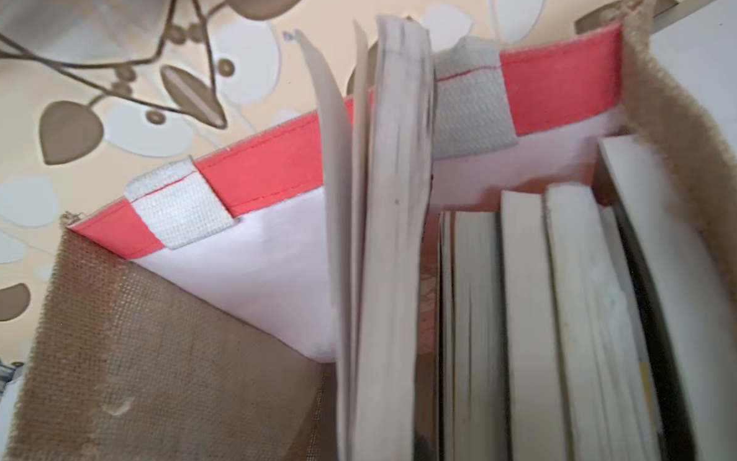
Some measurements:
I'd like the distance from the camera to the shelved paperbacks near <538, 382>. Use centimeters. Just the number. 11.1
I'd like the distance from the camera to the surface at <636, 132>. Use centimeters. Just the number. 12.3
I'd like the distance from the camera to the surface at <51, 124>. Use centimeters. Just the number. 40.0
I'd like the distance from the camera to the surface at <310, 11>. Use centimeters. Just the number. 36.2
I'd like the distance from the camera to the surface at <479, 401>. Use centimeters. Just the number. 11.8
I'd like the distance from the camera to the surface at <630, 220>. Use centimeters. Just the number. 11.4
